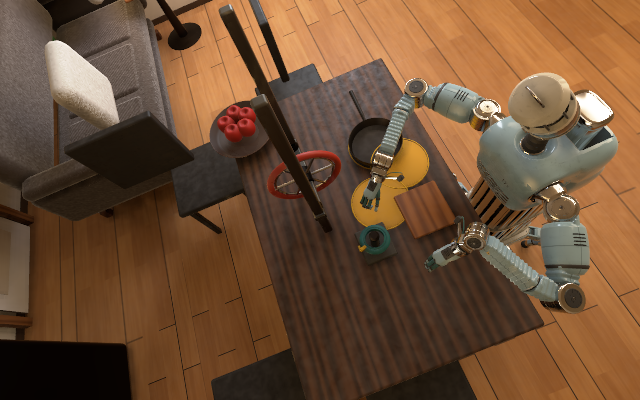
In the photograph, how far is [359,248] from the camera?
1.53m

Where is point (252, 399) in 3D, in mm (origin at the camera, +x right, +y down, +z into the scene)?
(-313, 925, 1640)

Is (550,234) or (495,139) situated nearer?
(550,234)

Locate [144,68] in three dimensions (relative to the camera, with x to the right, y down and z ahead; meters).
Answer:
(-1.357, -1.017, 2.737)

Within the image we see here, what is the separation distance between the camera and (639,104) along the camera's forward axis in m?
2.33

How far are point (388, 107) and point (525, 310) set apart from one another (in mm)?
1100

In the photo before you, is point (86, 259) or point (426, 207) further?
point (86, 259)

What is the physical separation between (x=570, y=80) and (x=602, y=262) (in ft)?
4.27

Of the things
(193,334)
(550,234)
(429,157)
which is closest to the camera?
(550,234)

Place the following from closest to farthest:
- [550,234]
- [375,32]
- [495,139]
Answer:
[550,234], [495,139], [375,32]

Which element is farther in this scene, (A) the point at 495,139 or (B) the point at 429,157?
(B) the point at 429,157

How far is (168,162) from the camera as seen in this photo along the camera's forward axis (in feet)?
6.44

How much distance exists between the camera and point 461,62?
2.73 meters

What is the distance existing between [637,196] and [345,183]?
5.992 feet

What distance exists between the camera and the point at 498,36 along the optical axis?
9.064 ft

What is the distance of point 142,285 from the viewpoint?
2515mm

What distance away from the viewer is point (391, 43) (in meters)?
2.94

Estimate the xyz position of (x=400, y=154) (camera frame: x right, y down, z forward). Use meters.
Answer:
(0.385, -0.218, 1.692)

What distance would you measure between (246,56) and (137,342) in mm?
2137

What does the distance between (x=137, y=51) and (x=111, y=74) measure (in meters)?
0.28

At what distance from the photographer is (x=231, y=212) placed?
2.61 meters

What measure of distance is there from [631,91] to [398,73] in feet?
5.11

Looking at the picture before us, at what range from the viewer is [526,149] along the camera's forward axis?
3.846 feet
